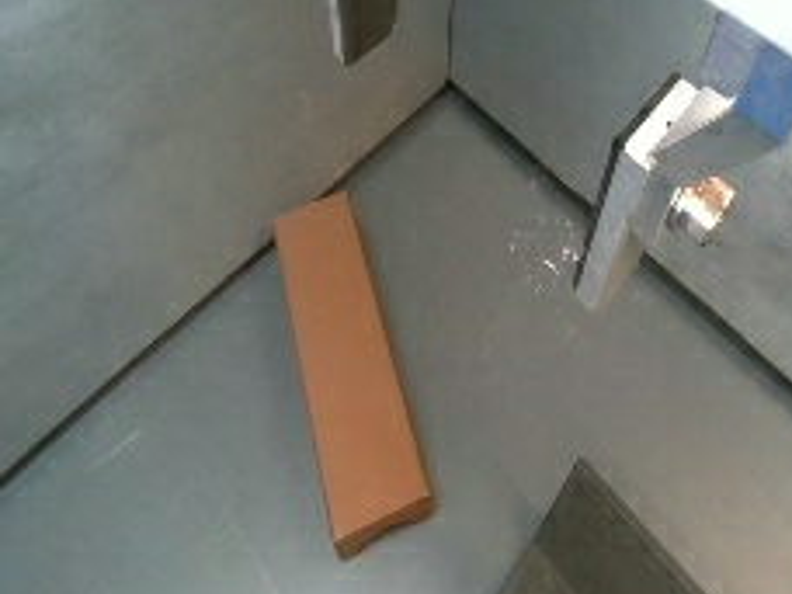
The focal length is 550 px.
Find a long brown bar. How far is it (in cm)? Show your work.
Position in the image: (369, 456)
Endpoints: (308, 385), (392, 362)
Span in the image = √((392 - 308)² + (385 - 362)²) = 87 px
Real span ≈ 4.3 cm
Depth = focal length × real span / span in the image = 550 × 4.3 / 87 = 27.2 cm
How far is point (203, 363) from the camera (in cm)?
31.6
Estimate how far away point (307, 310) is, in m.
0.296
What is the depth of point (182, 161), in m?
0.316
